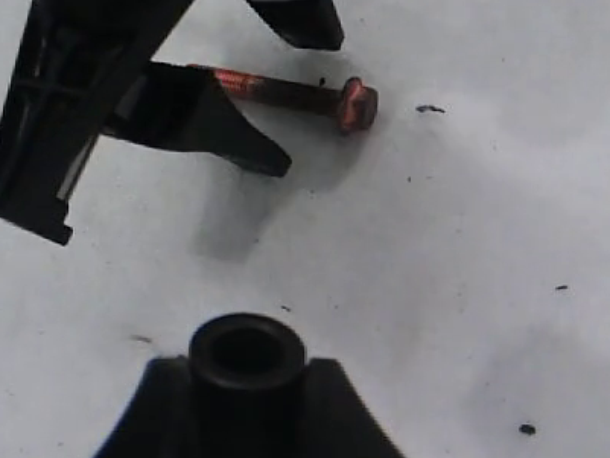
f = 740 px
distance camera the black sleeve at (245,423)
102 mm
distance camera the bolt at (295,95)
268 mm
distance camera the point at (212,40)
291 mm
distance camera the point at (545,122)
262 mm
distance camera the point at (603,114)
260 mm
